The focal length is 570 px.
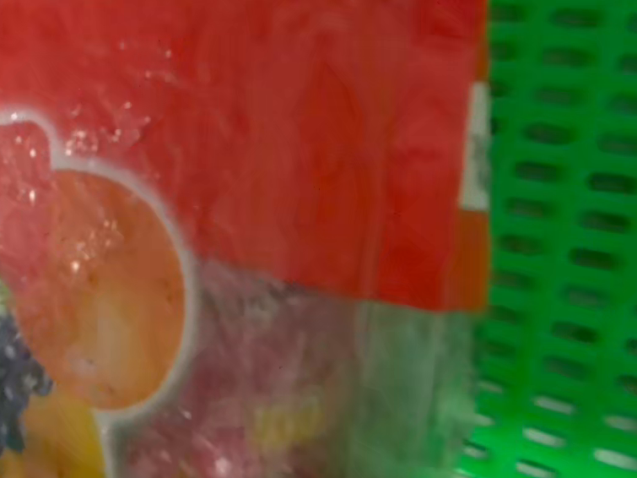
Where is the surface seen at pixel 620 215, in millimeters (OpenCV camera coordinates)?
(51, -4, 127)

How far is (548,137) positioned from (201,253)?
0.08 meters

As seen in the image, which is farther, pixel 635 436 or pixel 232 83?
pixel 635 436

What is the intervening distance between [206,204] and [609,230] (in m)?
0.08

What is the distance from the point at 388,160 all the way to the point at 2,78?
5.5 cm

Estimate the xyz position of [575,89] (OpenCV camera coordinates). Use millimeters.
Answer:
(43, -26, 123)

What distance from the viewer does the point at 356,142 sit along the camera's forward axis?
2.86 inches

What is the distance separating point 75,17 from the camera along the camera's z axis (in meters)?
0.07

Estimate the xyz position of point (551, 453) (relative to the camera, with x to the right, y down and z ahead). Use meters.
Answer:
(0.041, 0.038, 0.132)

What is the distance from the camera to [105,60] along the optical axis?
0.07 meters

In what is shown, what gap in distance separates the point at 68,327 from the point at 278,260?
0.03 m

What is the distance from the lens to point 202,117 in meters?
0.07

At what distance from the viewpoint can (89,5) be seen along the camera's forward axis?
0.237 ft

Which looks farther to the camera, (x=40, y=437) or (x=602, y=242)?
(x=602, y=242)

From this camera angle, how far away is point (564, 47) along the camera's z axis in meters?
0.12

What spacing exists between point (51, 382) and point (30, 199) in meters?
0.03

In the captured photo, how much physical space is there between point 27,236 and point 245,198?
0.110 feet

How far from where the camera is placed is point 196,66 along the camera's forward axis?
0.07m

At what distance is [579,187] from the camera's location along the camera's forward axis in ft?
0.41

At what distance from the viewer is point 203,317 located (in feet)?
0.24

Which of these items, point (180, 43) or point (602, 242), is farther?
point (602, 242)
